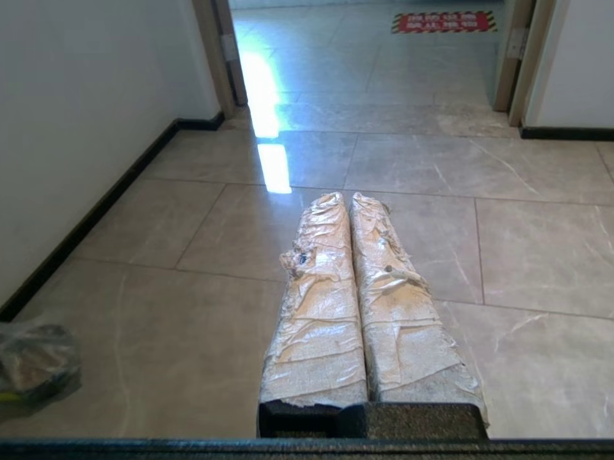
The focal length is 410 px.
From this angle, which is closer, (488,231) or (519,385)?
(519,385)

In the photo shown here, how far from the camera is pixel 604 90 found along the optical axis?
1303mm

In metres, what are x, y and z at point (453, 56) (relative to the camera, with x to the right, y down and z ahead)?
(0.742, -0.880, 2.094)

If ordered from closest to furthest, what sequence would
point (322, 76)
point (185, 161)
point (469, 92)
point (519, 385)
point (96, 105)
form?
point (519, 385), point (96, 105), point (185, 161), point (469, 92), point (322, 76)

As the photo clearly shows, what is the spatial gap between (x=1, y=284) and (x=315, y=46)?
1992mm

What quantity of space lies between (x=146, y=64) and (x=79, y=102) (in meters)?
0.37

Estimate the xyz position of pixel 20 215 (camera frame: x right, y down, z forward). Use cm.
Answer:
(-75.5, -3.8, 109.0)

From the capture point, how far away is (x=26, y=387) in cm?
82.9

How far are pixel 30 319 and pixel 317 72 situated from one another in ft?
5.40

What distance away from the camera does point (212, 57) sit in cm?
163.3

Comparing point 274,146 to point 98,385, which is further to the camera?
point 274,146

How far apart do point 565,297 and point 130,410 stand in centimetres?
99.2

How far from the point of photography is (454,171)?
135.3 centimetres

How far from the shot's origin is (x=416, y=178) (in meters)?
1.34

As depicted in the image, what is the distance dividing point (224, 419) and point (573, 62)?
141.0 centimetres

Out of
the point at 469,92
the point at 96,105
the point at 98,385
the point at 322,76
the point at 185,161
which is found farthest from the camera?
the point at 322,76

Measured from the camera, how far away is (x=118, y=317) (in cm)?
104.1

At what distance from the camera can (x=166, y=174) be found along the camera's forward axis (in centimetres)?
152.2

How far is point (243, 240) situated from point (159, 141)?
2.307ft

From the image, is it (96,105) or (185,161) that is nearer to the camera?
(96,105)

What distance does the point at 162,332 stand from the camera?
99.3 centimetres

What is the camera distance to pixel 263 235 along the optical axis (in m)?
1.22

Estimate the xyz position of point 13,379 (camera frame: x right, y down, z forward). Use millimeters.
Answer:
(-588, 299, 825)
